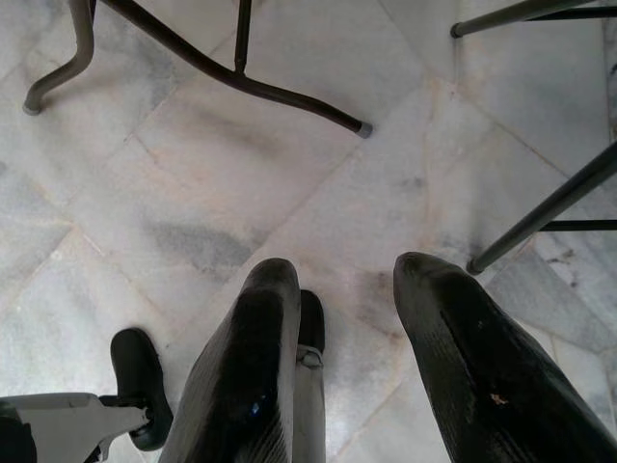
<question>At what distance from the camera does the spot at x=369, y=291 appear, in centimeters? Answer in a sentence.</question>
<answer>The spot at x=369, y=291 has a depth from the camera of 64.4 centimetres.</answer>
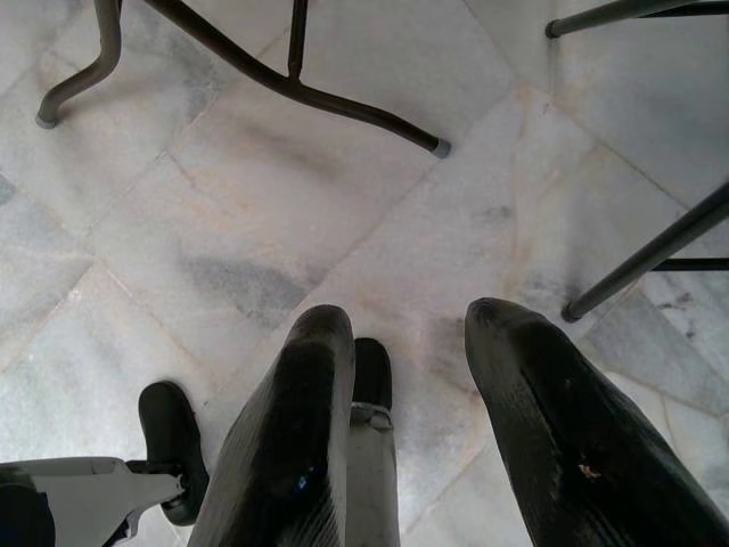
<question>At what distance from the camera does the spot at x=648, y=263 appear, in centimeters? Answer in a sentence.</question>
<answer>The spot at x=648, y=263 has a depth from the camera of 46.4 centimetres.</answer>
